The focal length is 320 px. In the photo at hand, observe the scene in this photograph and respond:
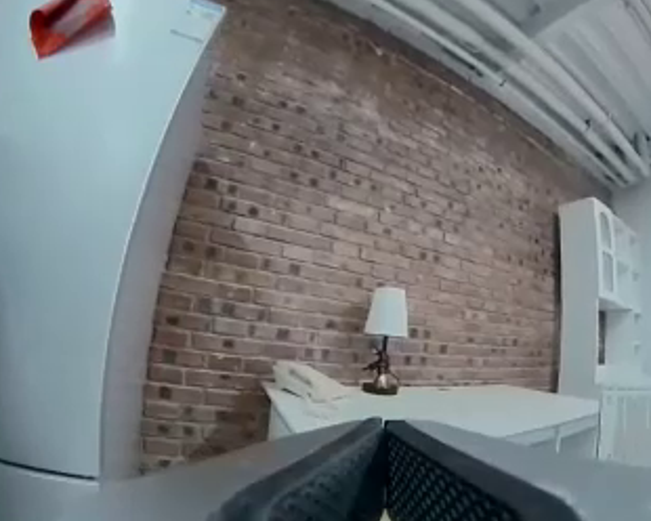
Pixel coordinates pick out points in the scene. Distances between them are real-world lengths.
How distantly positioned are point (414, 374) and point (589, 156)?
2.301 metres

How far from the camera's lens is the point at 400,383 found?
1.215 m

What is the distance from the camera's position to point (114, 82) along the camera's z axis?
43.7 centimetres

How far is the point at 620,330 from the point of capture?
1.659 m

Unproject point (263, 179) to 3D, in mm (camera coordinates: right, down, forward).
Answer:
(-227, -292, 1137)

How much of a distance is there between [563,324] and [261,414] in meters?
1.742

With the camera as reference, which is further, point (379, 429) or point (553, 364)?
point (553, 364)

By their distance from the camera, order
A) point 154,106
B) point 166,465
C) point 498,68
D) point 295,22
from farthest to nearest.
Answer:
point 498,68
point 295,22
point 166,465
point 154,106

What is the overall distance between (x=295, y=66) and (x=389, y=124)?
49.4cm

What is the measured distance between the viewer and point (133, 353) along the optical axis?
0.632m

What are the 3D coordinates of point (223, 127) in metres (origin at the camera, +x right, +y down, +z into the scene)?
(-0.379, -0.484, 1.110)

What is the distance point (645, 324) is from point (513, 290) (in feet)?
5.345

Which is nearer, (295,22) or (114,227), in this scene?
(114,227)

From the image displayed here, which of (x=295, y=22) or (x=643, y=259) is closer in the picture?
(x=295, y=22)

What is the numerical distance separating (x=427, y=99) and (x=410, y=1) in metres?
0.503

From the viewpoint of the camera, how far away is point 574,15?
3.726 ft

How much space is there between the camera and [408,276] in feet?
4.279

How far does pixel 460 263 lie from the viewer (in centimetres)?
142.4

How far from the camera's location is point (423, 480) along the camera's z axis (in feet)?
0.261

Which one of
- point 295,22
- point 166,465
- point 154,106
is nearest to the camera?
point 154,106

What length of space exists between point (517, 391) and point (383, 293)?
827 mm

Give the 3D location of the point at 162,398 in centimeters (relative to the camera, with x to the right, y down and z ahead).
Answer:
(-52.0, 42.3, 91.4)

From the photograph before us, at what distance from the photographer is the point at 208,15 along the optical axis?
51.1 centimetres
